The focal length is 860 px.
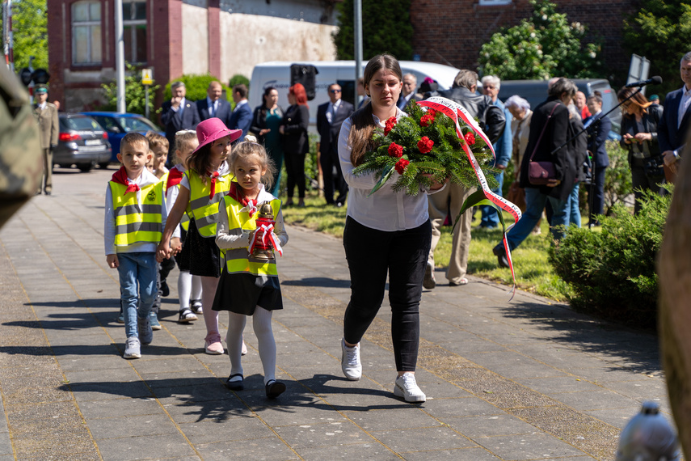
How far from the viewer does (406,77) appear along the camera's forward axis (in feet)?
34.6

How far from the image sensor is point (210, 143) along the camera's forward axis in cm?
591

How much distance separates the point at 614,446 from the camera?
416 cm

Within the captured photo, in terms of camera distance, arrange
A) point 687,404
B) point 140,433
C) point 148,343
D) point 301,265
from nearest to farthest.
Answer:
1. point 687,404
2. point 140,433
3. point 148,343
4. point 301,265

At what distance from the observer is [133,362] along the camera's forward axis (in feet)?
18.8

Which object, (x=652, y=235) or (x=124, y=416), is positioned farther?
(x=652, y=235)

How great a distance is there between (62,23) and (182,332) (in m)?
31.9

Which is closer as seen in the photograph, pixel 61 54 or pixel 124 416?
pixel 124 416

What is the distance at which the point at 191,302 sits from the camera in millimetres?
7289

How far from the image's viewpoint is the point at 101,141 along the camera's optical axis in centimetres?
2453

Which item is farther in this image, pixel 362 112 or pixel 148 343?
pixel 148 343

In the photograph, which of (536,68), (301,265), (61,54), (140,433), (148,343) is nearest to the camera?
(140,433)

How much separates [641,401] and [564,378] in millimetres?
572

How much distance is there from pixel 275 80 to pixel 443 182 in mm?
16513

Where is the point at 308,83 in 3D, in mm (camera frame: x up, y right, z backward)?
(2942, -746, -17188)

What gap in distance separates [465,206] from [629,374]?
1601 mm

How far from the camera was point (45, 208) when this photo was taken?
15.4 meters

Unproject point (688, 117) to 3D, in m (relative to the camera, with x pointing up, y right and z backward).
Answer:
(1.03, 3.12, -7.81)

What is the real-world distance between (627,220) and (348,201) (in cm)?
257

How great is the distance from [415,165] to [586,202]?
29.6 feet

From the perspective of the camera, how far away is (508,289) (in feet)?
27.2

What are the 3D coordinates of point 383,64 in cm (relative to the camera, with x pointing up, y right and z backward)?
(96, 22, -496)

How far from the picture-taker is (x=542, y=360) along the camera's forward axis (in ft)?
18.9
